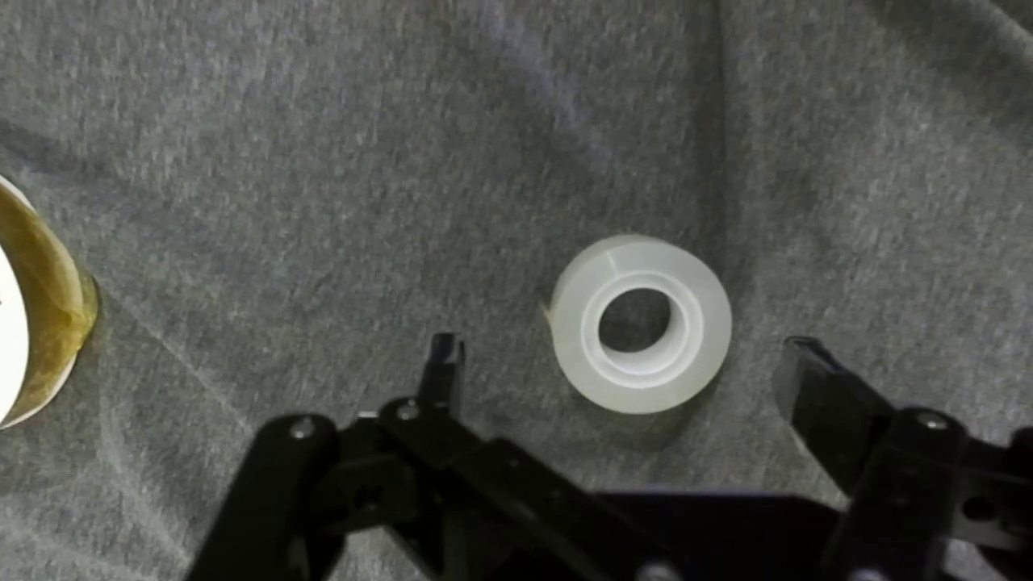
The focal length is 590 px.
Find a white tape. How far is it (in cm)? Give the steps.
Location: (640, 382)
Opposite edges: (554, 292), (723, 360)
Apparent span = √((723 − 554)² + (360 − 292)²) = 182 px
Actual span ≈ 5.7 cm
Distance = focal length × actual span ÷ apparent span = 590 × 5.7 ÷ 182 = 18.5 cm
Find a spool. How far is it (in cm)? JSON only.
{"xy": [48, 293], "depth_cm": 19.5}
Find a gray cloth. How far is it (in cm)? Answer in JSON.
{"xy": [324, 172], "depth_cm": 18.9}
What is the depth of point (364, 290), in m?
0.197
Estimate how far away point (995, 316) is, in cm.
19.3
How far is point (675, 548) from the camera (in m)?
0.076
